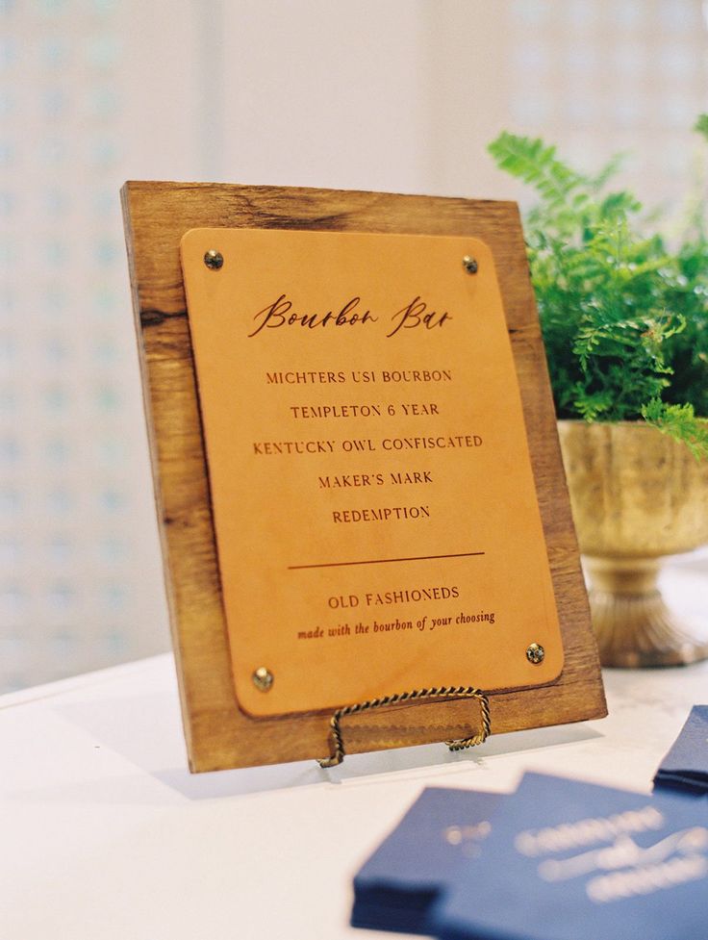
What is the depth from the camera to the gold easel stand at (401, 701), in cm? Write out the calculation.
Edge pixels: (329, 735), (490, 713)
Actual size across the view ≈ 9.7 cm
Size in pixels = √((490 - 329)² + (735 - 713)²) = 162 px
Focal length ≈ 930 px
Distance = focal length · actual size / size in pixels = 930 · 9.7 / 162 = 55.7 cm
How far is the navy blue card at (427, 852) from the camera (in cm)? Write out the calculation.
Edge pixels: (458, 788), (379, 931)
Actual size across the view ≈ 6.5 cm
Size in pixels = √((458 - 379)² + (931 - 788)²) = 163 px
Distance = focal length · actual size / size in pixels = 930 · 6.5 / 163 = 37.1 cm
